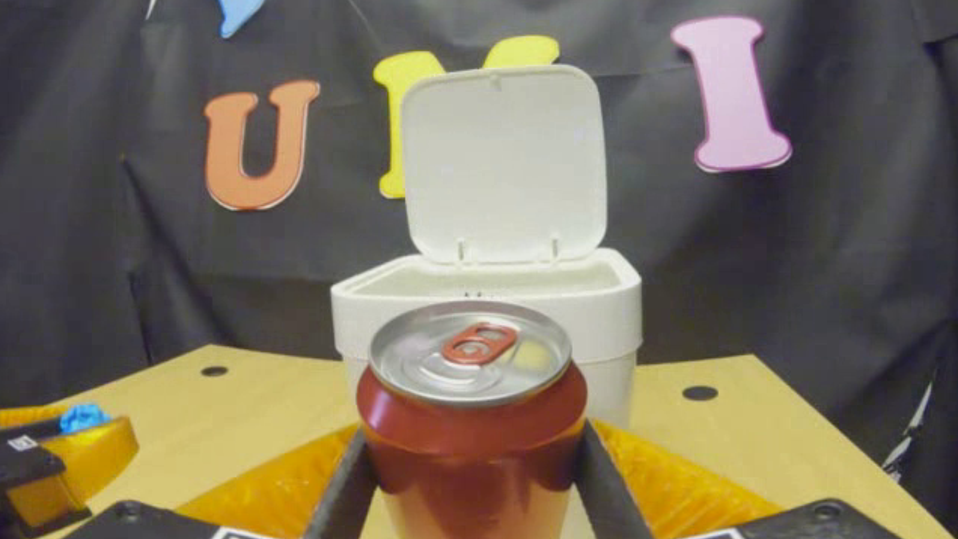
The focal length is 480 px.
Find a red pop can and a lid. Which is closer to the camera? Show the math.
Red pop can: pixel (473, 383), depth ~ 10.6 cm
Lid: pixel (500, 122), depth ~ 44.8 cm
Compare the depths: 10.6 < 44.8
Answer: red pop can
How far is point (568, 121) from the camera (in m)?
0.435
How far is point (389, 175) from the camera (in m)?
0.878
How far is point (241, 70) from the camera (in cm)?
97.4
